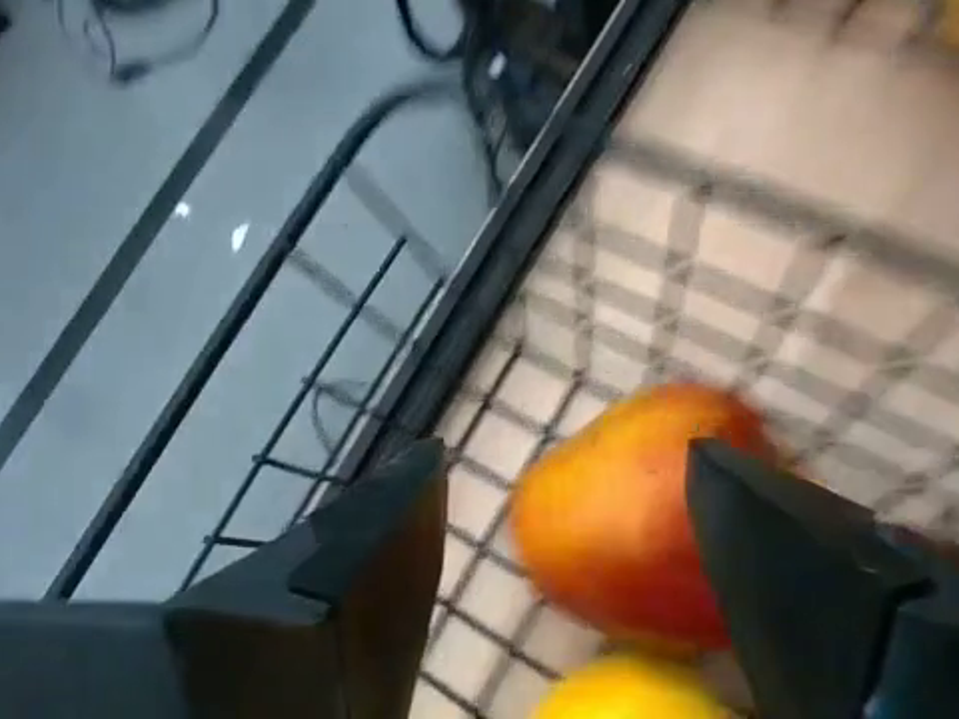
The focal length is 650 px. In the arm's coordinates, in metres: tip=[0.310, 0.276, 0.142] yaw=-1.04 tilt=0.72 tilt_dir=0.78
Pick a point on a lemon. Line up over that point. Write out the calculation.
Lemon: at (630, 688)
Spot straight below the gripper: (608, 525)
Offset right in the image: about 0.002 m
Offset up in the image: about -0.042 m
Image right, in the arm's axes = (cos(yaw), sin(yaw)) = (cos(-1.04), sin(-1.04)) = (0.506, -0.862)
Image up, in the arm's axes = (-sin(yaw), cos(yaw)) = (0.862, 0.506)
Move = offset right * image right + offset up * image up = 0.002 * (0.506, -0.862) + (-0.042) * (0.862, 0.506) = (-0.035, -0.023) m
New position = tip + move = (0.310, 0.276) + (-0.035, -0.023) = (0.275, 0.253) m
Length of the move = sqrt((-0.035)^2 + (-0.023)^2) = 0.042 m
Lined up already (within 0.02 m)? 0.042 >= 0.02, so no
